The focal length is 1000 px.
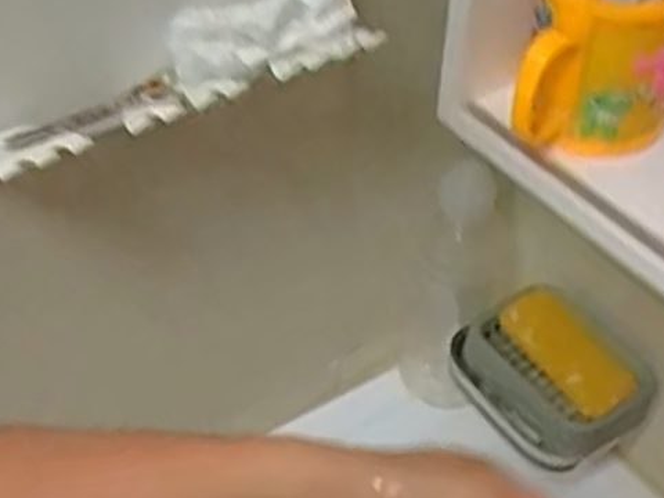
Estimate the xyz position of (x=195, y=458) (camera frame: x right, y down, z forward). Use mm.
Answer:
(-57, 88, 412)

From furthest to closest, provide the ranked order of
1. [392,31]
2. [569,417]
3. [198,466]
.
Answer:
[569,417] > [392,31] > [198,466]

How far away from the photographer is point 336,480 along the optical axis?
424 millimetres

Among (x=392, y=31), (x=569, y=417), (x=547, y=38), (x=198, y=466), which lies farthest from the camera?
(x=569, y=417)

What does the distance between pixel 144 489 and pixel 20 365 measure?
0.244 metres

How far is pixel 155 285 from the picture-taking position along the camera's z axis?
0.632 metres

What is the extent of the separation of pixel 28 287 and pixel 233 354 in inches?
8.20

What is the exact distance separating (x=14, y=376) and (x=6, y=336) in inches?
1.78

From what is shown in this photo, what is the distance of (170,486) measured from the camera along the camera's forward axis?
40.8 cm

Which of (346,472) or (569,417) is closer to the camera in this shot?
(346,472)

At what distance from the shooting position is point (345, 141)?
658 mm

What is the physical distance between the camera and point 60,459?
0.392 meters

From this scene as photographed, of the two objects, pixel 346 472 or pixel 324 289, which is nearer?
pixel 346 472

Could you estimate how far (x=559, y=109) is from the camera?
0.567m

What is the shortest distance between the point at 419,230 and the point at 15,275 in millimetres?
334

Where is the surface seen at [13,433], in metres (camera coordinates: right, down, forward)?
(-0.131, 0.076, 0.399)

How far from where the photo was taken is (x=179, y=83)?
18.74 inches

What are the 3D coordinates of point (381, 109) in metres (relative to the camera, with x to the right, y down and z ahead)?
(0.031, -0.090, 0.660)

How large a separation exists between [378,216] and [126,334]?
0.684ft

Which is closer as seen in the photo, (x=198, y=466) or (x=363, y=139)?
(x=198, y=466)

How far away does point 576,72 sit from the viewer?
0.554 meters

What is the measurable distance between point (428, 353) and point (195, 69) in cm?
45.9

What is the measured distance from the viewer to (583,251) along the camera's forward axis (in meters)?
0.771
